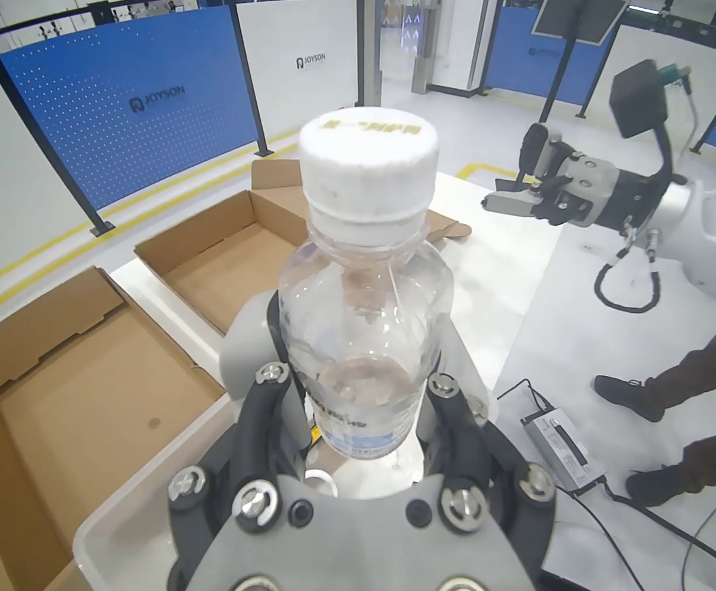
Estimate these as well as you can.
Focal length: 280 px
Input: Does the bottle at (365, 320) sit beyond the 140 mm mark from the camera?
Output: nope
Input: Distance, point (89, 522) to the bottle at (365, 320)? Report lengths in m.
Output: 0.262 m
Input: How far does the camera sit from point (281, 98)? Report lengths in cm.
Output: 264.2 cm
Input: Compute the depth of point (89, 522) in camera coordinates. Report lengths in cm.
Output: 17.2 cm
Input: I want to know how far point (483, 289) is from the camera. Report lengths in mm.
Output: 463 mm
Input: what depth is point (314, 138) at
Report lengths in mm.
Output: 70 mm
